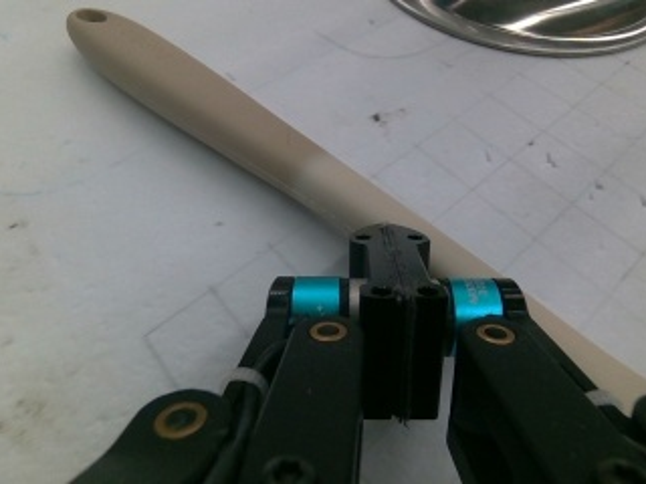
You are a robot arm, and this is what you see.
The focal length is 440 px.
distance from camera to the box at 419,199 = No box in view.
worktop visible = Yes.
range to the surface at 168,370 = 10.6 cm.
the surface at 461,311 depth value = 7.2 cm.
